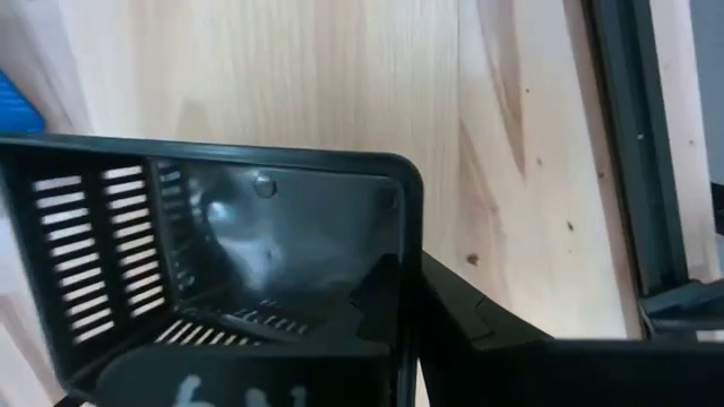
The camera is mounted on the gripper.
Length of the straight line joining pixel (170, 244) and pixel (451, 173)?
a. 150 mm
b. 57 mm
c. 93 mm
a. 150 mm
Which one's nearer, pixel (201, 119) or pixel (24, 65)?
a. pixel (24, 65)
b. pixel (201, 119)
b. pixel (201, 119)
Looking at this photo, is pixel (379, 166) farther from the camera than pixel (451, 173)?
a. No
b. Yes
a. No
Camera distance of pixel (170, 244)?
a. 184 mm
b. 315 mm
a. 184 mm
Say which is nearer to the lens: pixel (18, 104) or pixel (527, 31).
a. pixel (18, 104)
b. pixel (527, 31)
b. pixel (527, 31)
